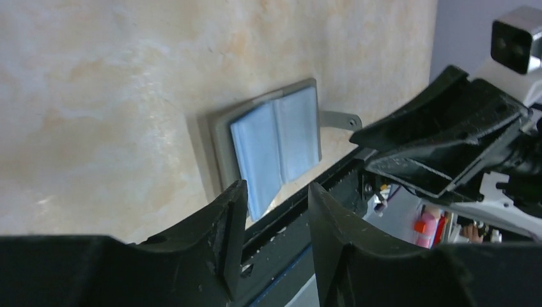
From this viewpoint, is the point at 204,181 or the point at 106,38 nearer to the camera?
the point at 106,38

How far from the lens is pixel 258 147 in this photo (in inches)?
9.58

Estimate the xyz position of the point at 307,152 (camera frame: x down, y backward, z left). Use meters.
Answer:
(-0.001, -0.319, -0.037)

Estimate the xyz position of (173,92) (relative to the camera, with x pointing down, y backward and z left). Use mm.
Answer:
(-44, -199, 74)

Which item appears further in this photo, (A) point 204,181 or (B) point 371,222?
(B) point 371,222

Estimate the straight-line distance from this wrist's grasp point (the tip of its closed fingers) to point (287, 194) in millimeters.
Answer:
182

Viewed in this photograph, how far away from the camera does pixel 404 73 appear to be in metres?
0.519

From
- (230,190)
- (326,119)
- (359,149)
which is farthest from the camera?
(359,149)

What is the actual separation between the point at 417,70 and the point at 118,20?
57.3cm

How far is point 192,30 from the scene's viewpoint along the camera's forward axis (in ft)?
0.653

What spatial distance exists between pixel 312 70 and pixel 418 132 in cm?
12.9

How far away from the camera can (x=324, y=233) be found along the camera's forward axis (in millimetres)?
92

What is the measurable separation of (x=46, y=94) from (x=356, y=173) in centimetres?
40.3

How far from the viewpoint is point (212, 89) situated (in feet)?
0.729

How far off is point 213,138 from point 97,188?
9.1 cm

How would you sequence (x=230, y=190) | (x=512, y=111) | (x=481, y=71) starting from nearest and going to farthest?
(x=230, y=190) → (x=512, y=111) → (x=481, y=71)

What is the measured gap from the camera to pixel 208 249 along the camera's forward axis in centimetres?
6.9

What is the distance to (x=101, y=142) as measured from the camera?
0.171m

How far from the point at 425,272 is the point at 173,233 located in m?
0.066

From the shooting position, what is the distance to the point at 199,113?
0.715ft

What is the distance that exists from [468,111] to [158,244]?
0.277 meters

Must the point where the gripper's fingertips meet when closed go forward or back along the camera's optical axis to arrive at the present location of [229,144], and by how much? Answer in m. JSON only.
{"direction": "forward", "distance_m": 0.068}

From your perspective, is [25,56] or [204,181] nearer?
[25,56]

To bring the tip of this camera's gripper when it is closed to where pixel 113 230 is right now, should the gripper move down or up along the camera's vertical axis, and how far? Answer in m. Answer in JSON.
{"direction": "down", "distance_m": 0.034}

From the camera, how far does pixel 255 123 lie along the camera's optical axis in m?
0.238

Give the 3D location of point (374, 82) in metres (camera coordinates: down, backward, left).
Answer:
(-0.113, -0.435, -0.157)

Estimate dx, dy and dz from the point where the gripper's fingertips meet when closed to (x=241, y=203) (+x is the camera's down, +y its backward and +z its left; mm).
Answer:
(3, 29, 15)
